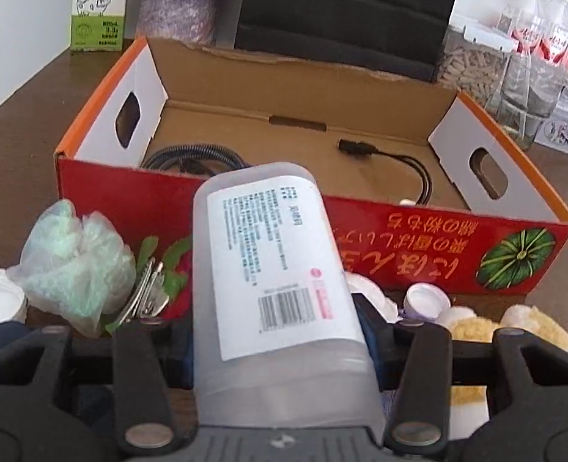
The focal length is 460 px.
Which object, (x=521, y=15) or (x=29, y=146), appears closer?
(x=29, y=146)

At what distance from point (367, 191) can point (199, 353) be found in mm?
295

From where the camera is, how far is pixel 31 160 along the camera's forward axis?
0.324 metres

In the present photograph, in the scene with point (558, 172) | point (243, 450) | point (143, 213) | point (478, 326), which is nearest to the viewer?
point (243, 450)

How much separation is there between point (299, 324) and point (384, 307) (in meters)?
0.148

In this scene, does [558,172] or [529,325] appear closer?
[529,325]

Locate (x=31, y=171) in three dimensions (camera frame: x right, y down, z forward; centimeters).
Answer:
(-19.5, -4.2, 31.2)

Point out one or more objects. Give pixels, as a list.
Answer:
- tub (276, 270)

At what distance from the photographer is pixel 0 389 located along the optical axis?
65 mm

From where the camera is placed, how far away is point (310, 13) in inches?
19.51

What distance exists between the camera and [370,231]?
250mm

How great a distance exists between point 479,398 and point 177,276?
0.143m

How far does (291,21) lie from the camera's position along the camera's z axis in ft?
1.641

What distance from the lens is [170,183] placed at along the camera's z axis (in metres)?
0.220

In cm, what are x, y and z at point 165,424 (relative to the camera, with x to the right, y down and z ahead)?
(-1.8, 3.0, 6.5)

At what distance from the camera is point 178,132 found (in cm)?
39.5

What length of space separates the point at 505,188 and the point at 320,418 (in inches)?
13.11

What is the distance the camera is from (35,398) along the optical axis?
0.066m
